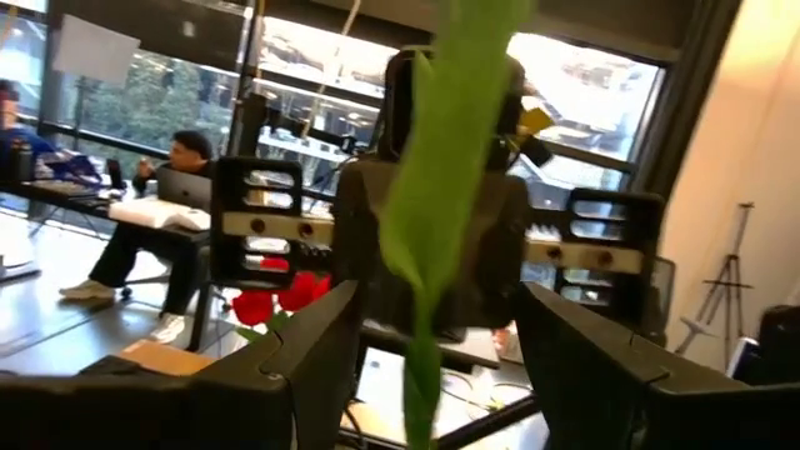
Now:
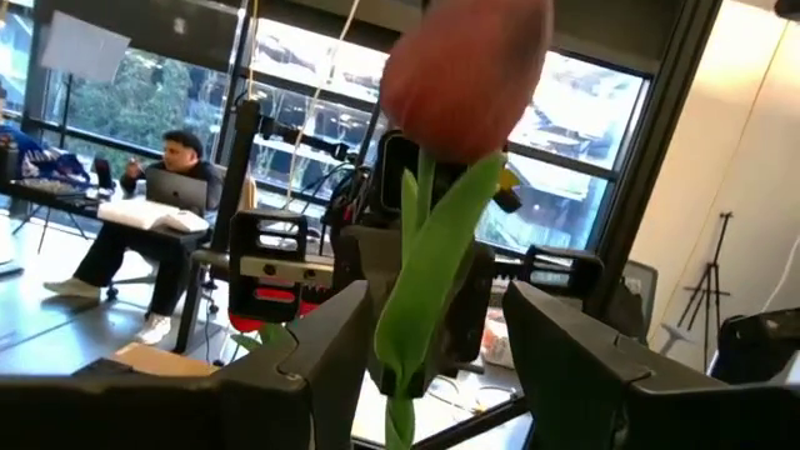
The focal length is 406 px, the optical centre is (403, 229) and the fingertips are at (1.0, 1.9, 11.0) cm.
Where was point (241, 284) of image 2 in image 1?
[226, 248]
